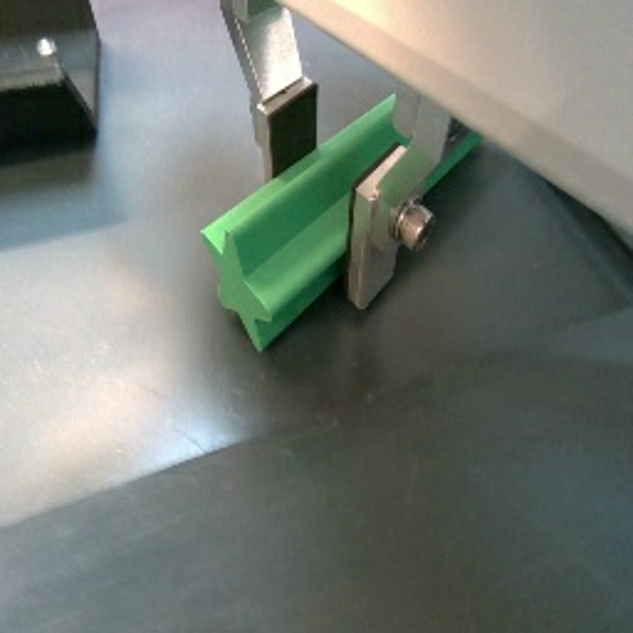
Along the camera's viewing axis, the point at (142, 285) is 14.6cm out.
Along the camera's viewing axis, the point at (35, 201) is 16.5cm out.
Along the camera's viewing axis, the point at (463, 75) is 6.7cm out.
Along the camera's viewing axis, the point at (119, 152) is 18.3cm out.
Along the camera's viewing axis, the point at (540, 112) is 6.1cm out.
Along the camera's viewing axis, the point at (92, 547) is 7.9cm out.
